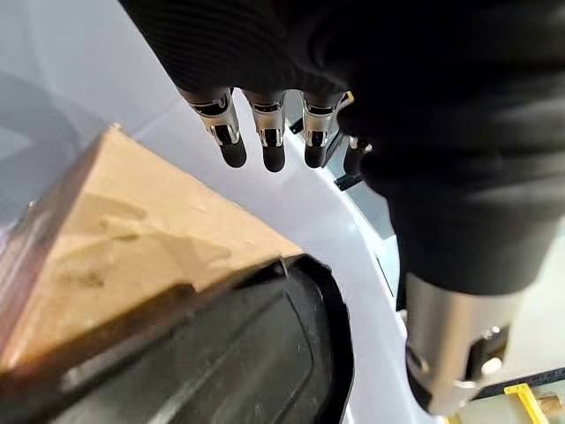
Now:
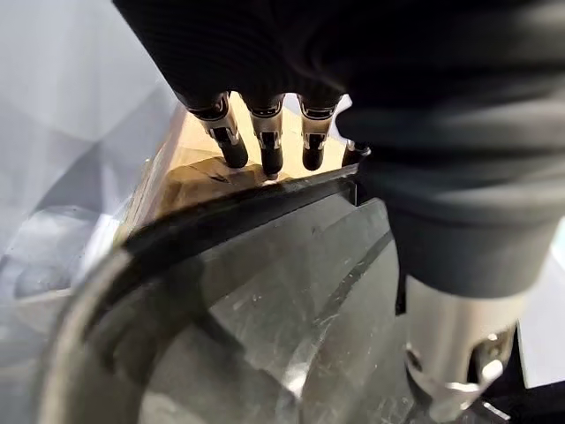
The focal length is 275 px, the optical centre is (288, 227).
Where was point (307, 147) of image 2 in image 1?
on the gripper
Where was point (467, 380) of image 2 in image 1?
on the gripper
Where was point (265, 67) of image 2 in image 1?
on the gripper
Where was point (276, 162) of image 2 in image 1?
on the gripper
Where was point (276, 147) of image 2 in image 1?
on the gripper
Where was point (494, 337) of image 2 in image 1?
on the gripper
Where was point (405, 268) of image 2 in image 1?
on the gripper
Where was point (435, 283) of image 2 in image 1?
on the gripper
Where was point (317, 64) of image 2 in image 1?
on the gripper
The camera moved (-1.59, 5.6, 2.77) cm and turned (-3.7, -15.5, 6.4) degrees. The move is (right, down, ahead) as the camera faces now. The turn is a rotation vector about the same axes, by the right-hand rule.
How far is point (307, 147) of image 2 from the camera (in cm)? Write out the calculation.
Match in image 1: it moves with the camera, so can't triangulate
Estimated depth ≈ 16.1 cm
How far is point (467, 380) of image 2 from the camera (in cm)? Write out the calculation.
Match in image 1: it moves with the camera, so can't triangulate
Estimated depth ≈ 7.0 cm
